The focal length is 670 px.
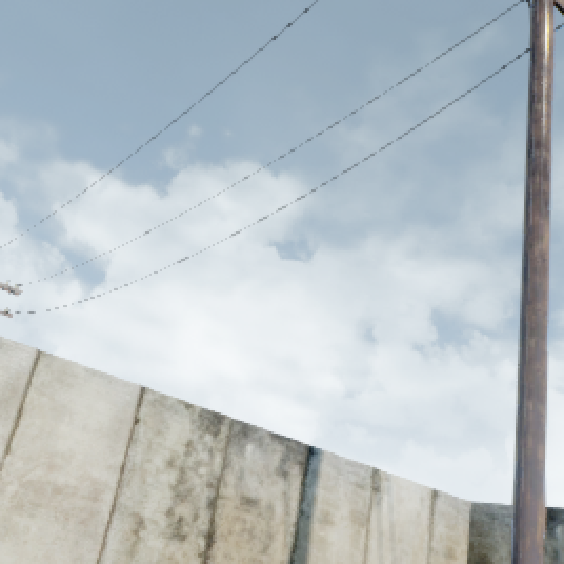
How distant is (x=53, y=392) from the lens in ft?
21.7

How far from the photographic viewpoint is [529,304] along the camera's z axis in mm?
5656

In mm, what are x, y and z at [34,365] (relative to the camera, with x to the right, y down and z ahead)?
(-2487, 839, 6552)

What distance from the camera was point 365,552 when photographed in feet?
29.1

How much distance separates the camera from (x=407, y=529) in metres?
9.44

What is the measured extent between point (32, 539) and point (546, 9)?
7176 mm

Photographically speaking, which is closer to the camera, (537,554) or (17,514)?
(537,554)

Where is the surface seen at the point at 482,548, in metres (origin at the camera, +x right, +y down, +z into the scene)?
(2.84, 3.84, 10.00)

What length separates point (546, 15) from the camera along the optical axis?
6.84 meters

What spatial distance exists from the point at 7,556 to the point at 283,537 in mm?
3272

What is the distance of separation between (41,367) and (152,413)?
1.35m

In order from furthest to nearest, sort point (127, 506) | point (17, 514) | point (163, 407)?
point (163, 407), point (127, 506), point (17, 514)

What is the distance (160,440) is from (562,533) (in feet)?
18.4

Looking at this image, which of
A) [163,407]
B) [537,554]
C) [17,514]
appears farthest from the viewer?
[163,407]

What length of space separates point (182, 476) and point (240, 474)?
80 centimetres

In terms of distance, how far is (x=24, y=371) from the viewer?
21.2 feet

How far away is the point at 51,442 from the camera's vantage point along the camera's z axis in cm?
651

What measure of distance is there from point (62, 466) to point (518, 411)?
13.9ft

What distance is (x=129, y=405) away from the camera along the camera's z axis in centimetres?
713

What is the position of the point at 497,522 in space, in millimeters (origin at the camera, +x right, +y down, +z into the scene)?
(3037, 3466, 9978)

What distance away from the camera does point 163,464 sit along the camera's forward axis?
725cm

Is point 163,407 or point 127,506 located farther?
point 163,407
